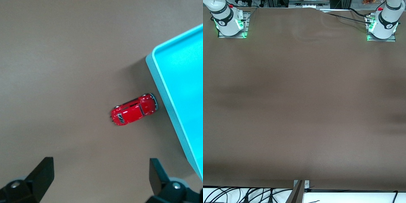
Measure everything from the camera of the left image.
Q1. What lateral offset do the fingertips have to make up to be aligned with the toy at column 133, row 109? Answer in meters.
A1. 0.057m to the right

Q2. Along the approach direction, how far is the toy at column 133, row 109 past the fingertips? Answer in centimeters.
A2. 20.3cm

